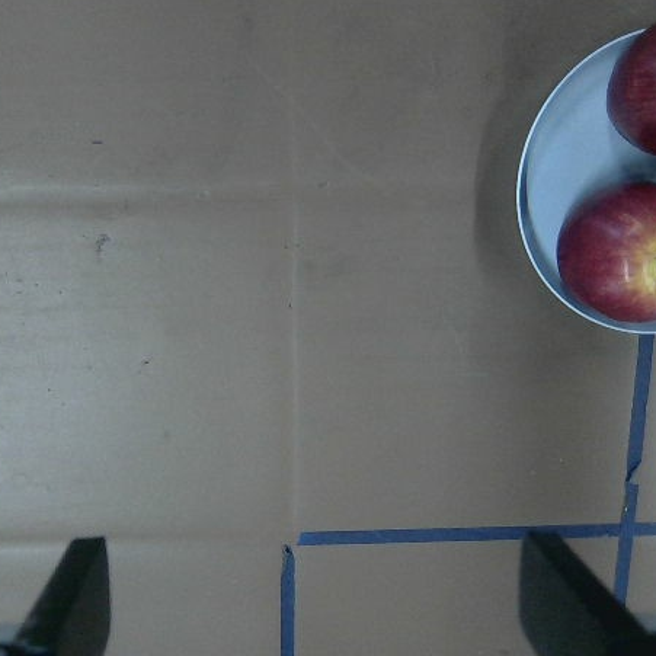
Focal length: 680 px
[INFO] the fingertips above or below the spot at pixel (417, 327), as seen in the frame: below
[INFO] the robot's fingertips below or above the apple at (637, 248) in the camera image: below
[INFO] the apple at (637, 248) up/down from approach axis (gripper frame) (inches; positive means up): +2.7
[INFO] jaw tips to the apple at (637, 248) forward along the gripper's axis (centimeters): 21.4
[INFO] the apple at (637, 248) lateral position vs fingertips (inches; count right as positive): +7.5
